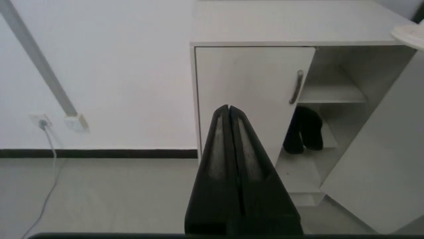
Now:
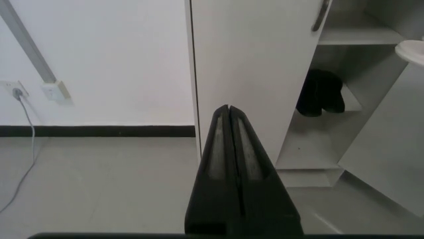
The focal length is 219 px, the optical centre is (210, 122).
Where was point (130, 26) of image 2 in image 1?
[143, 75]
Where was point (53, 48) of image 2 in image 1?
[77, 90]
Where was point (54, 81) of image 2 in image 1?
[75, 114]
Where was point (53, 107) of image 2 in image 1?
[73, 134]
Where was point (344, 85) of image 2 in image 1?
[325, 124]
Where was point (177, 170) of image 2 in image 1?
[181, 189]
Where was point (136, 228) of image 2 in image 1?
out of view
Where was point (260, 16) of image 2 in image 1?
[249, 95]
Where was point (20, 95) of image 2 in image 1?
[45, 126]
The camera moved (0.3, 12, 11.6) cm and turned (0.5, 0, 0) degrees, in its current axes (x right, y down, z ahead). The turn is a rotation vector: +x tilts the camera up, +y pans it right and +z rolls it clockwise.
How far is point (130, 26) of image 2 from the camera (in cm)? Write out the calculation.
Match in image 1: (143, 75)
Lens distortion: small
Without the rotation = (143, 75) rotated by (-0.5, 0, 0) degrees = (143, 77)
Parallax in y = 77 - 26 = 51 px
Pixels from centre = 77 - 122 = -45 px
Depth = (focal length * move down - pixels from centre * move ahead) / parallax = (219 * 12 - (-45) * 11.6) / 51 = (2628 - (-522)) / 51 = 3150 / 51 = 61.8 cm
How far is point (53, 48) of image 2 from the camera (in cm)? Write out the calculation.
Match in image 1: (77, 90)
Lens distortion: small
Without the rotation = (77, 90) rotated by (-0.5, 0, 0) degrees = (77, 92)
Parallax in y = 92 - 48 = 44 px
Pixels from centre = 92 - 122 = -30 px
Depth = (focal length * move down - pixels from centre * move ahead) / parallax = (219 * 12 - (-30) * 11.6) / 44 = (2628 - (-348)) / 44 = 2976 / 44 = 67.6 cm
